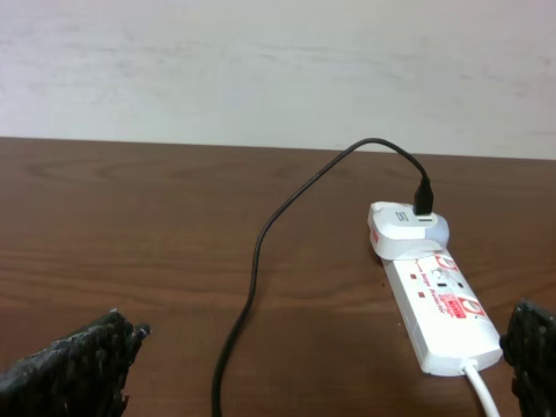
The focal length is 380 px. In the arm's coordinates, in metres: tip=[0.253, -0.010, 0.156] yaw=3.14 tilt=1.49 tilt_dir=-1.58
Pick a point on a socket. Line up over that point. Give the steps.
Socket: at (439, 306)
Spot straight below the gripper: below the picture
Gap right in the picture ≈ 0.115 m
Gap up in the picture ≈ 0.162 m
Picture right, in the arm's axes = (cos(yaw), sin(yaw)) = (cos(3.14), sin(3.14)) = (-1.000, 0.002)
Picture up, in the arm's axes = (-sin(yaw), cos(yaw)) = (-0.002, -1.000)
Move = gap right × picture right + gap up × picture up = 0.115 × (-1.000, 0.002) + 0.162 × (-0.002, -1.000) = (-0.115, -0.162) m
New position = tip + move = (0.253, -0.010) + (-0.115, -0.162) = (0.138, -0.172) m
Length of the move = √((-0.115)² + (-0.162)²) = 0.199 m
Lined up to begin with (within 0.02 m)? 0.199 ≥ 0.02, so no
